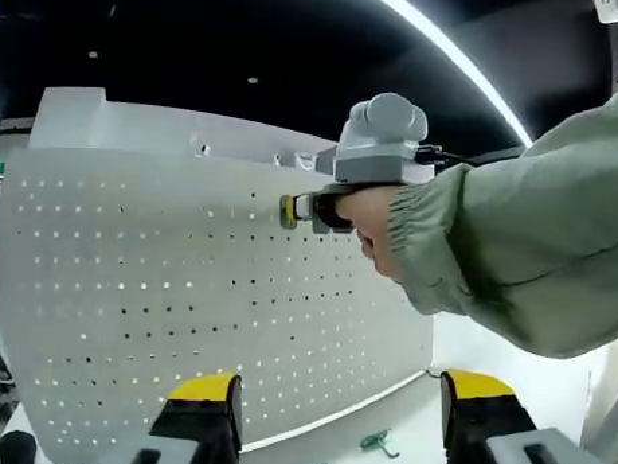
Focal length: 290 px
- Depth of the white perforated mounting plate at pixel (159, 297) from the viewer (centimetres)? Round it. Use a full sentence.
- The range from the camera to the white perforated mounting plate at pixel (159, 297) is 26 cm.
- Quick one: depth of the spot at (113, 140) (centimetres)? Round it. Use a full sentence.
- The range from the camera to the spot at (113, 140) is 217 cm.
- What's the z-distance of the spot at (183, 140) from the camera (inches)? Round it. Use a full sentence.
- Looking through the camera, the spot at (183, 140) is about 101 in away.
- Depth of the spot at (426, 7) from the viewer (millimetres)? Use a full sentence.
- In this image, the depth of the spot at (426, 7) is roughly 1618 mm.
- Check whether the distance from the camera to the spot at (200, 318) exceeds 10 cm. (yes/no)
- yes
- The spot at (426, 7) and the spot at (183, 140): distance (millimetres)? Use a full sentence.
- The actual distance between the spot at (426, 7) and the spot at (183, 140) is close to 2535 mm.
